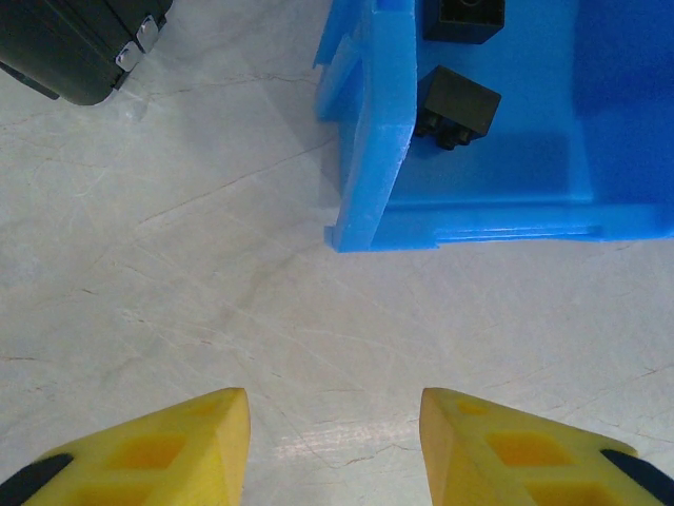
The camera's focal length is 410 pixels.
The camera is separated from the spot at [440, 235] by 16.1 centimetres.
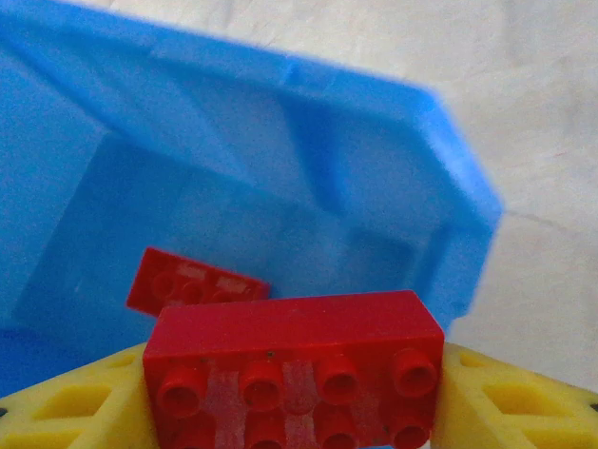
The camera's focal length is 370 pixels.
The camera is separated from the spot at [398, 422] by 8.2 centimetres.
